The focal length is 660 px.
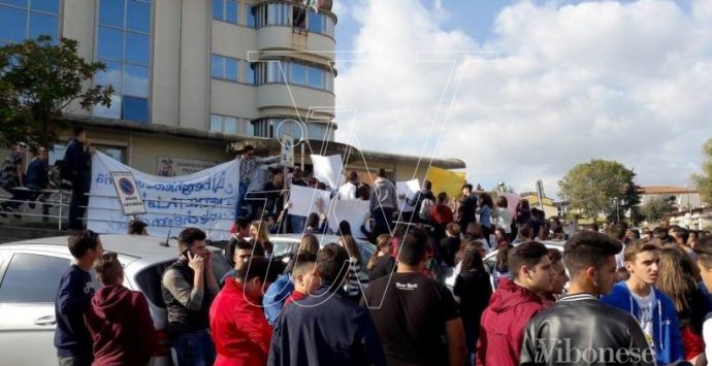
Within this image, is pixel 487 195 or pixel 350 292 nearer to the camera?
pixel 350 292

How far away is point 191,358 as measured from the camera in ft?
16.5

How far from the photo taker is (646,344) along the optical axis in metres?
2.82

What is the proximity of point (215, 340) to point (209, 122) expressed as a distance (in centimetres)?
2616

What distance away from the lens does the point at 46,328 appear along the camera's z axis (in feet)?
17.0

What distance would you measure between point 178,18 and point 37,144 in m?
14.5

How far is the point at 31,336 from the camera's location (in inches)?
205

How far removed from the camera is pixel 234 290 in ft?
14.2

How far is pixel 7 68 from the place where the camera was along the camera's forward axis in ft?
56.1

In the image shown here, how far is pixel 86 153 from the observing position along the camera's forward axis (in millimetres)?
11664

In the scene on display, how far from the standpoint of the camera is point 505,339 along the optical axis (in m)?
3.73

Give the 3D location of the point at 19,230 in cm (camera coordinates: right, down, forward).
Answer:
(-655, 92, 1292)

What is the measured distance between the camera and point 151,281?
5215 millimetres

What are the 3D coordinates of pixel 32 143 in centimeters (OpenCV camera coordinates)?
(-778, -94, 1598)

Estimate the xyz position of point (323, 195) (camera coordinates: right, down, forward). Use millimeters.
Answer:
(-612, 233, 12516)

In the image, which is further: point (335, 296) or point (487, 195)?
point (487, 195)

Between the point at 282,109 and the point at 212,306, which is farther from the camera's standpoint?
the point at 282,109

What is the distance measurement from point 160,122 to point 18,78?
39.1 ft

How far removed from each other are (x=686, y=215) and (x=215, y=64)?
6296cm

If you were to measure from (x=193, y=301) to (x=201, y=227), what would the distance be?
8.20 metres

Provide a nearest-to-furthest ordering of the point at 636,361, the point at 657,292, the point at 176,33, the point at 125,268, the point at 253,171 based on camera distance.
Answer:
the point at 636,361, the point at 657,292, the point at 125,268, the point at 253,171, the point at 176,33

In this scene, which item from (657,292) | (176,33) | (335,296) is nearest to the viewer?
(335,296)

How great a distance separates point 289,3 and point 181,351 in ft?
94.2
